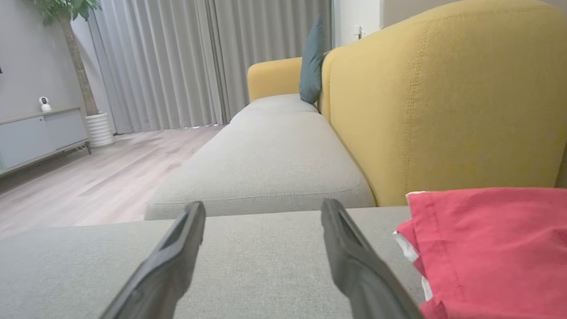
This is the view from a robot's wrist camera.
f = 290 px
deeper of the surface at (552, 149) and the surface at (56, 168) = the surface at (56, 168)
the surface at (366, 117) distance from lens = 77.4 centimeters
farthest of the surface at (43, 23) and the surface at (2, 317) = the surface at (43, 23)
more distant: the surface at (479, 276) or the surface at (113, 126) = the surface at (113, 126)
